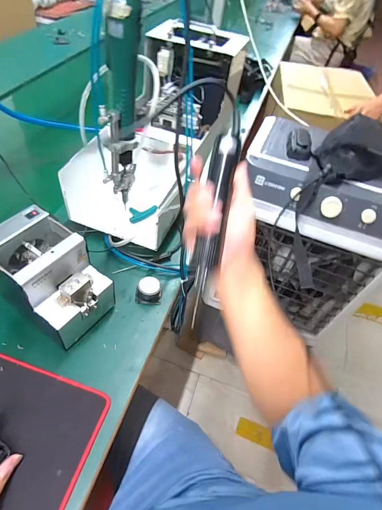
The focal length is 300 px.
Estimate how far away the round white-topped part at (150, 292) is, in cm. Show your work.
Edge pixels: (148, 276), (148, 305)
Physical size ≈ 5.8 cm
Apparent size = 305 − 276 = 29 px
Distance from the camera = focal length × physical size / apparent size = 300 × 5.8 / 29 = 60.0 cm
